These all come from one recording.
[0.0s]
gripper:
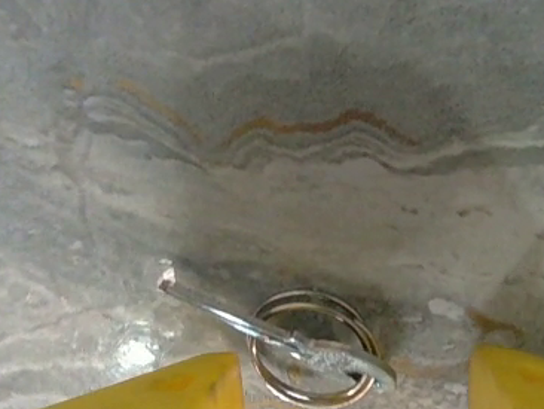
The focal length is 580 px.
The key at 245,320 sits 9.5 cm from the camera.
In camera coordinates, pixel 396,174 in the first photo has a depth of 8.1 cm.
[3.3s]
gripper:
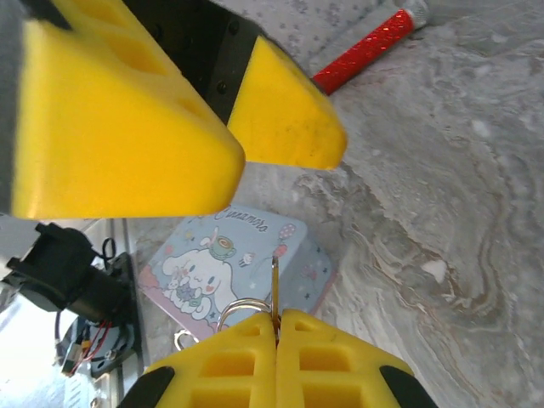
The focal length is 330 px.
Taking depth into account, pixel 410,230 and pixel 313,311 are 12.2 cm apart.
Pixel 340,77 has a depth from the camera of 54.7 cm.
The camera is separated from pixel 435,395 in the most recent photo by 22.8 cm.
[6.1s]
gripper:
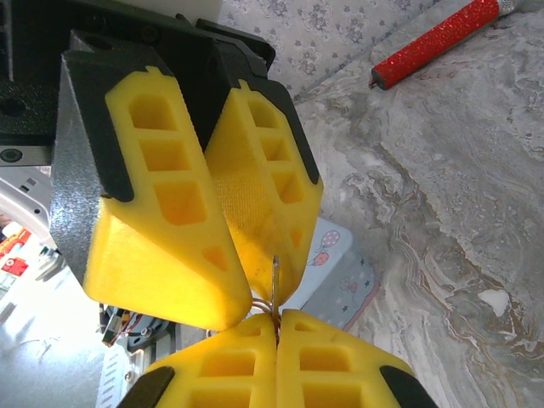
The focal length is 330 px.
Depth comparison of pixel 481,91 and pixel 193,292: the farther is pixel 481,91.
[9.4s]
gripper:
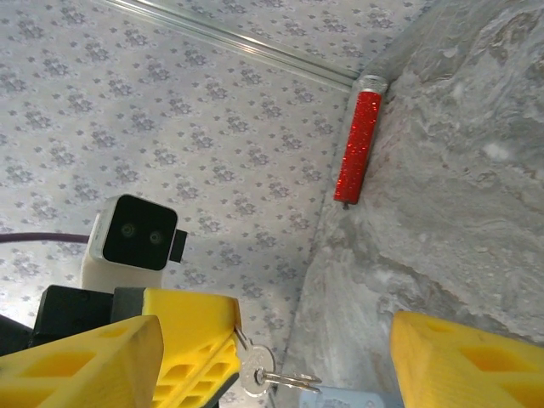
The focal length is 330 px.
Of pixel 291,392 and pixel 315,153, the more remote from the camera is pixel 315,153.
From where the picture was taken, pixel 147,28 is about 71.7 cm away.
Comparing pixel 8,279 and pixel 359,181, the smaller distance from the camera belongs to pixel 359,181.
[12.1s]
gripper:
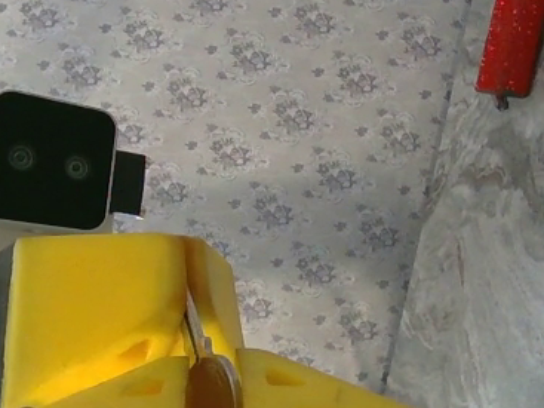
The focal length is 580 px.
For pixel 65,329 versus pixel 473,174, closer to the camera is pixel 65,329.
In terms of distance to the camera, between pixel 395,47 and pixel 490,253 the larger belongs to pixel 395,47.
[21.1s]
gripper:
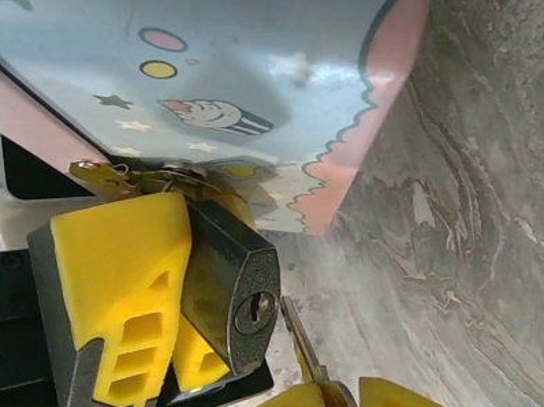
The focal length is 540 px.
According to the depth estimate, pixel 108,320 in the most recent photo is 12.6 cm from the camera.
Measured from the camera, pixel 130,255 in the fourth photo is 19.6 cm away.
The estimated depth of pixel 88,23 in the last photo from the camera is 7.0 cm.
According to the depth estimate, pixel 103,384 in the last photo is 14.2 cm from the camera.
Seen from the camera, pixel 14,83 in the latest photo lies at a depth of 8.8 cm.
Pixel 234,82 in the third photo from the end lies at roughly 74.7 cm from the camera.
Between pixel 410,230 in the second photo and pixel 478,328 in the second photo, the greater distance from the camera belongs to pixel 410,230 in the second photo.
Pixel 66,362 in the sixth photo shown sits 13.7 cm from the camera.
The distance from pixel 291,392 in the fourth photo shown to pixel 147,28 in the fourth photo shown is 80.1 cm.
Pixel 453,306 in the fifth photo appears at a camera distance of 55.4 cm.
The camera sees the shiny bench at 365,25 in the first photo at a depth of 7.1 cm.
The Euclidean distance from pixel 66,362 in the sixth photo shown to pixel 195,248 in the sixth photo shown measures 4.5 cm.
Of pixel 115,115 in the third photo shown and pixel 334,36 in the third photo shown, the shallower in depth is pixel 115,115 in the third photo shown.
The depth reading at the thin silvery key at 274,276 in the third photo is 8.5 cm.
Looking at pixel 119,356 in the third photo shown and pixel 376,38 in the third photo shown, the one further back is pixel 376,38 in the third photo shown.
